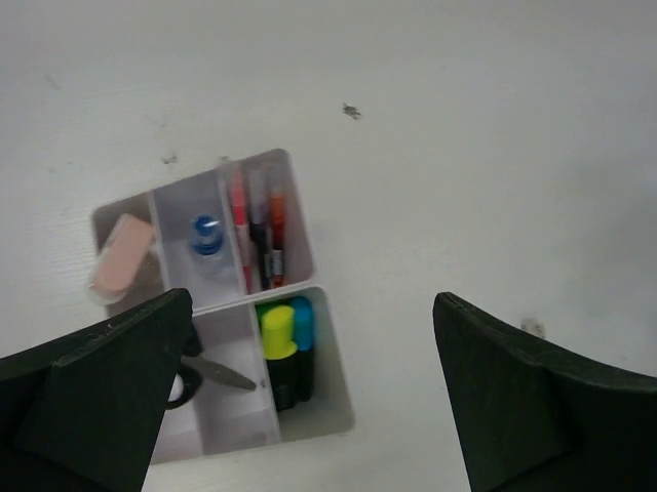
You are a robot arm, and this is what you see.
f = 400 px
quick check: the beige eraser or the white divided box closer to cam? the beige eraser
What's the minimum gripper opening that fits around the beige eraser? 26 mm
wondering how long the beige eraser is 60 mm
